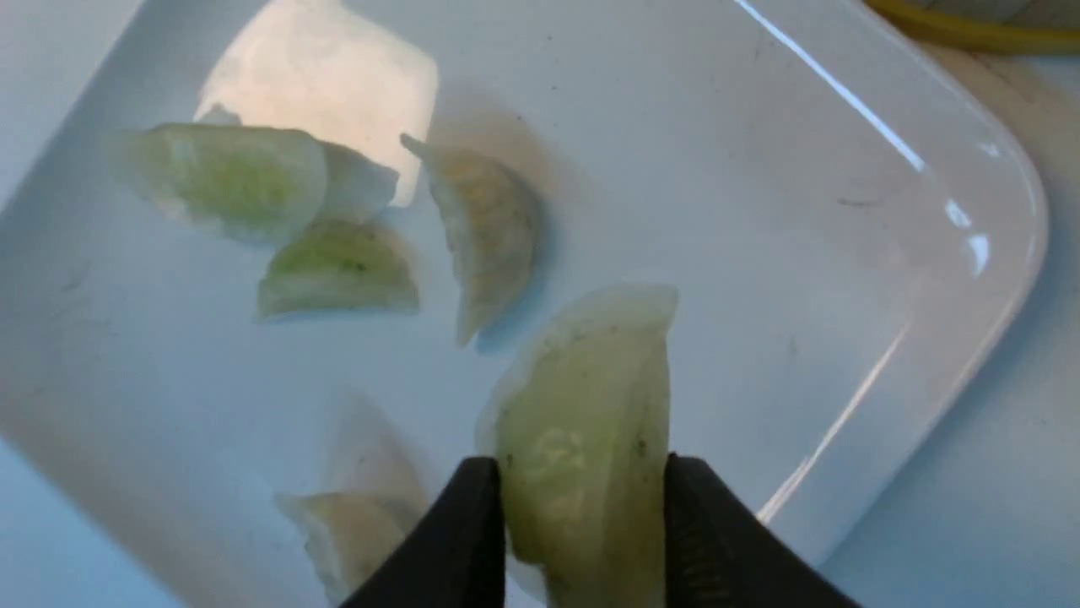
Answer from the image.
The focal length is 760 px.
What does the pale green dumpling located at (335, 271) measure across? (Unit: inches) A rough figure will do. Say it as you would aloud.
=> One inch
